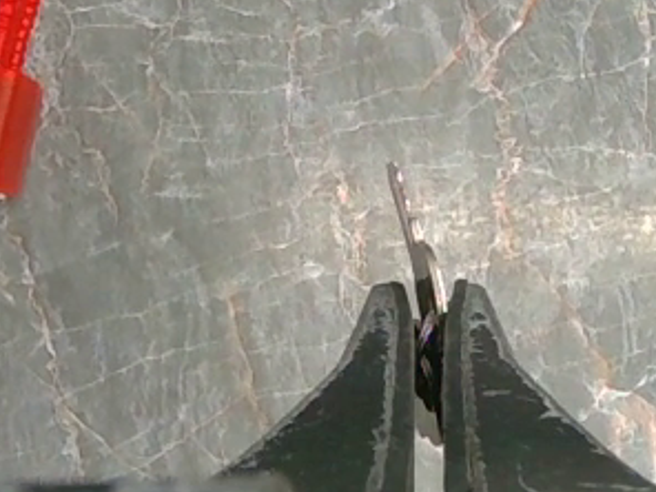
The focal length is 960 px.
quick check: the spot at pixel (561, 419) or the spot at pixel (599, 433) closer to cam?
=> the spot at pixel (561, 419)
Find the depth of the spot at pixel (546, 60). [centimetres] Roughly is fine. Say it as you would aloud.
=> thirty centimetres
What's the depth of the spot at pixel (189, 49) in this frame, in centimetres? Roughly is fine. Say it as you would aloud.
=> twenty-eight centimetres
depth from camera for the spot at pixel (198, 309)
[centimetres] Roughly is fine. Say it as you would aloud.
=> twenty-seven centimetres
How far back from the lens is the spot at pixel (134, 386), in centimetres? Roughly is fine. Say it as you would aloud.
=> twenty-seven centimetres
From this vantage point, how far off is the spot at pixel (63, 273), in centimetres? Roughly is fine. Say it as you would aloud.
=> twenty-seven centimetres
